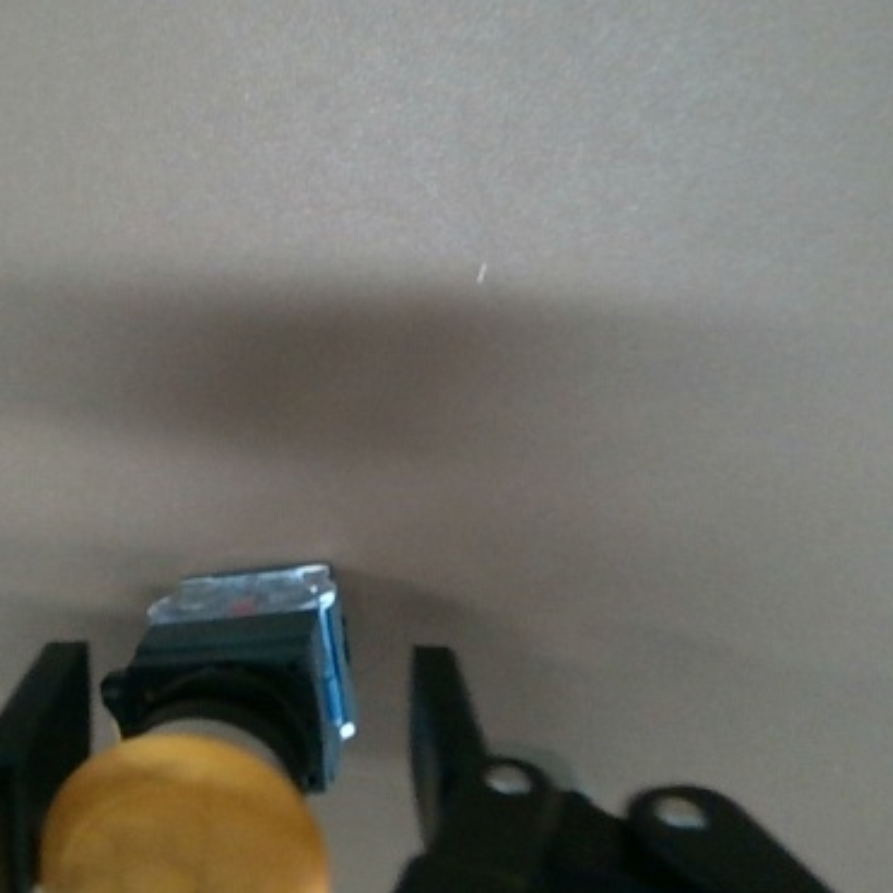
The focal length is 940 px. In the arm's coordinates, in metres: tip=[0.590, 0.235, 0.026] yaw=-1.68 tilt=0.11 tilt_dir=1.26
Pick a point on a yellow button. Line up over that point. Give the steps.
Yellow button: at (174, 834)
Going straight down, the gripper lands at: (255, 696)
Gap right in the picture ≈ -0.003 m
Gap up in the picture ≈ 0.005 m (measured parallel to the ground, though from here the point appears below the landing spot)
Picture right, in the arm's axes = (cos(yaw), sin(yaw)) = (cos(-1.68), sin(-1.68)) = (-0.109, -0.994)
Picture up, in the arm's axes = (-sin(yaw), cos(yaw)) = (0.994, -0.109)
Move = gap right × picture right + gap up × picture up = -0.003 × (-0.109, -0.994) + 0.005 × (0.994, -0.109) = (0.005, 0.002) m
New position = tip + move = (0.590, 0.235) + (0.005, 0.002) = (0.595, 0.237) m
Length of the move = √(0.005² + 0.002²) = 0.005 m
Lined up already (within 0.02 m)? 0.005 < 0.02, so yes
